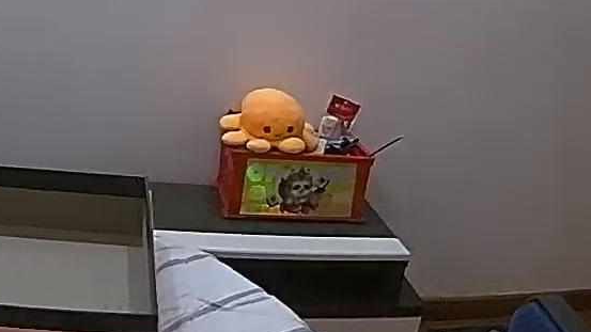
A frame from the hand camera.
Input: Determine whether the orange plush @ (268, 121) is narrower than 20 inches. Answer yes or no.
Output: yes
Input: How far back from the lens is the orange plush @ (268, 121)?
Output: The orange plush @ (268, 121) sits 140.3 centimetres from the camera.
